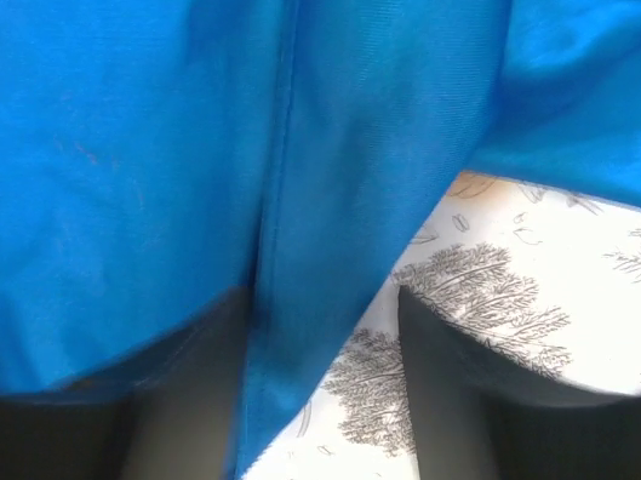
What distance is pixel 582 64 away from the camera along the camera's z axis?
13.9 cm

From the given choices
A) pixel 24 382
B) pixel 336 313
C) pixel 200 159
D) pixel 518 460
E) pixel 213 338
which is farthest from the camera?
pixel 24 382

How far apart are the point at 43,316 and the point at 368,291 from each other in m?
0.15

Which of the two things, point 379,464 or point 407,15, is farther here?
point 379,464

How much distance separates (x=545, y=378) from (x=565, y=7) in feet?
0.38

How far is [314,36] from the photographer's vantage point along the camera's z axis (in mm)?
112

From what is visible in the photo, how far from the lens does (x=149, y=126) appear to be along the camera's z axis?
0.581ft

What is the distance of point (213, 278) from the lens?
180 mm

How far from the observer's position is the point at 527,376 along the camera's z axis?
0.256ft

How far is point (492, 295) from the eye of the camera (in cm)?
15.9

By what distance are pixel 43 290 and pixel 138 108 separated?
3.55 inches

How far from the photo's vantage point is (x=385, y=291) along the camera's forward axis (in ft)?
0.55

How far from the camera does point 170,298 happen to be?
0.19m

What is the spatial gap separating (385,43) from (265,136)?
0.213 feet

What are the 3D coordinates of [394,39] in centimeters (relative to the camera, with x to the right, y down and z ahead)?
(1.6, -4.4, 10.4)

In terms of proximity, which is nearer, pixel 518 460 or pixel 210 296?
pixel 518 460

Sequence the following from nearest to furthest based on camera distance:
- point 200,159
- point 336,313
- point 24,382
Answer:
point 336,313, point 200,159, point 24,382

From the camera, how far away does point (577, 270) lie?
0.496ft

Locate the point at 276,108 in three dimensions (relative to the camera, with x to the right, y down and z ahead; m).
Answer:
(-0.014, -0.043, 0.154)

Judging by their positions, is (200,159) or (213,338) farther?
(200,159)

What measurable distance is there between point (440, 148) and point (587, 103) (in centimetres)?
6.0

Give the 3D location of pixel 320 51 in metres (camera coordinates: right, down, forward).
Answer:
(0.000, -0.045, 0.112)

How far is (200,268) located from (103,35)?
9.3cm
